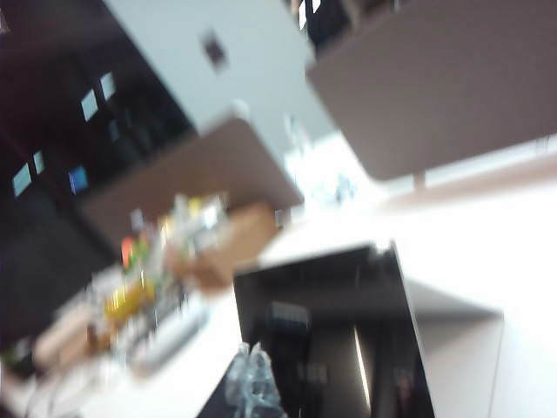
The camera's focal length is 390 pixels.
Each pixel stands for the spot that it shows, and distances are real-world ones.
> What distance is there between the point at (x=524, y=125) and the point at (x=502, y=271)?
The distance separating the point at (x=524, y=125) and the point at (x=502, y=271) is roughly 291 mm.
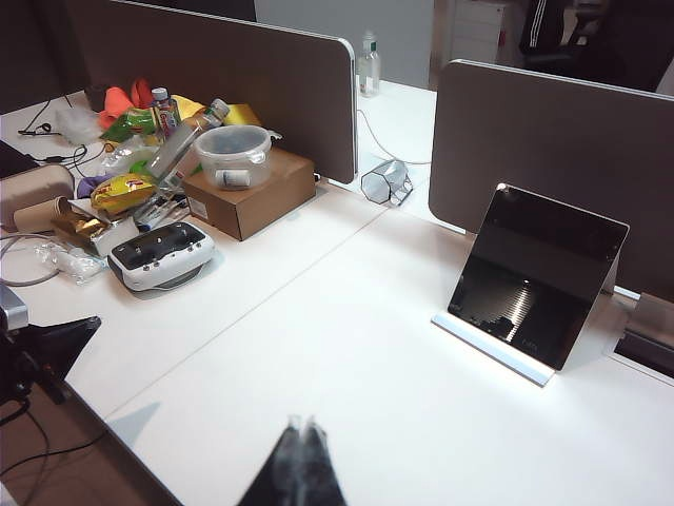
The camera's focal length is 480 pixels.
> What distance is there between the point at (x=320, y=119) and the point at (x=642, y=455)?
The distance separating the point at (x=320, y=119) and the point at (x=642, y=455) is roughly 827 mm.
